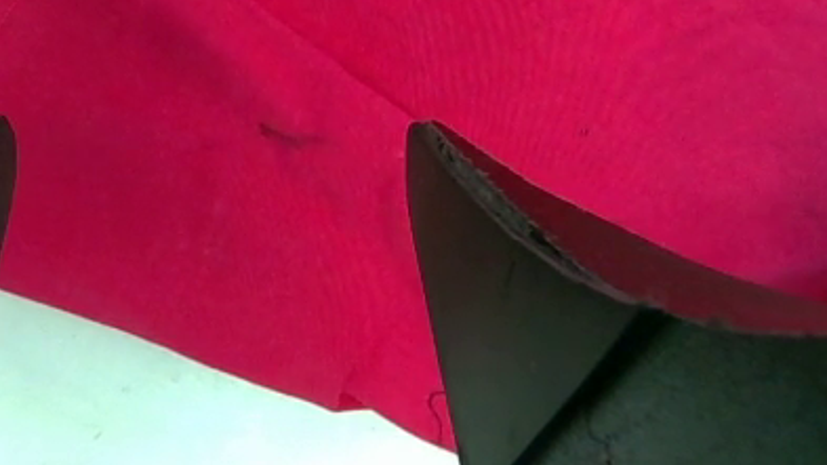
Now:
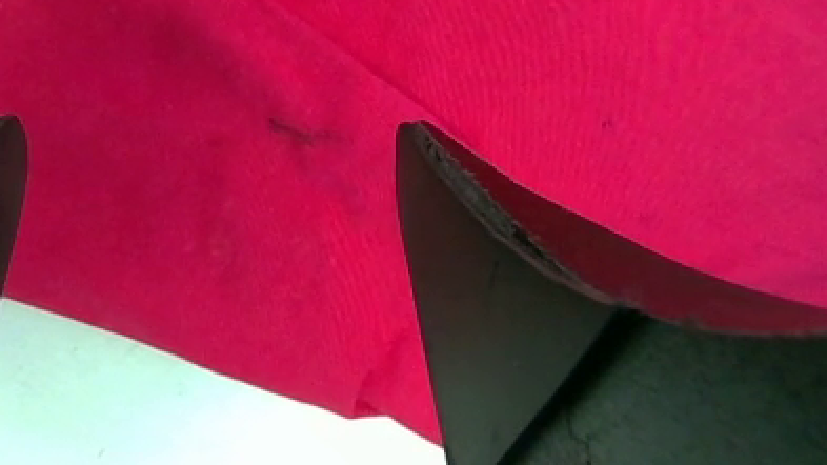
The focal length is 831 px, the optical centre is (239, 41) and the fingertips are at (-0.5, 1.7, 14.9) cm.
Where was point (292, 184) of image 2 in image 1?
[281, 186]
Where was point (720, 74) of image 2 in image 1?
[693, 85]
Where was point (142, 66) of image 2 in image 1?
[139, 72]
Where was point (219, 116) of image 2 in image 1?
[213, 121]
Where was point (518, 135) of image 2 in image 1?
[497, 141]
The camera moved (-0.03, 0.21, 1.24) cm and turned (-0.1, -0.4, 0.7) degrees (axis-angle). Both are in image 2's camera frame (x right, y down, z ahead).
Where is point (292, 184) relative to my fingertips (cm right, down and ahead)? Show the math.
Same point in image 1: (281, 186)
Lens distortion: small
Without the rotation = (281, 186) rotated by (0.1, 0.4, -0.7) degrees = (289, 184)
Shift in x = 289 - 292 = -3 px, too small to triangulate
Depth by eye ≈ 25.2 cm
Right of the camera = (x - centre x) * depth / focal length = (292 - 239) * 25.2 / 831 = 1.6 cm
Down from the camera = (y - centre y) * depth / focal length = (184 - 41) * 25.2 / 831 = 4.3 cm
Offset = (right, down, depth) - fingertips = (1.6, 4.3, 25.2) - (-0.5, 1.7, 14.9) = (2.1, 2.6, 10.3) cm
Between the fingers? no
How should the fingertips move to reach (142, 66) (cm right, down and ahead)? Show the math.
Same point in image 1: (139, 72)
Lens distortion: small
Without the rotation = (139, 72) rotated by (0.1, 0.4, -0.7) degrees = (145, 72)
Shift in y = 72 - 66 = 6 px, too small to triangulate
Depth by eye ≈ 23.0 cm
Right of the camera = (x - centre x) * depth / focal length = (142 - 239) * 23.0 / 831 = -2.7 cm
Down from the camera = (y - centre y) * depth / focal length = (66 - 41) * 23.0 / 831 = 0.7 cm
Offset = (right, down, depth) - fingertips = (-2.7, 0.7, 23.0) - (-0.5, 1.7, 14.9) = (-2.2, -1.0, 8.1) cm
Between the fingers? no
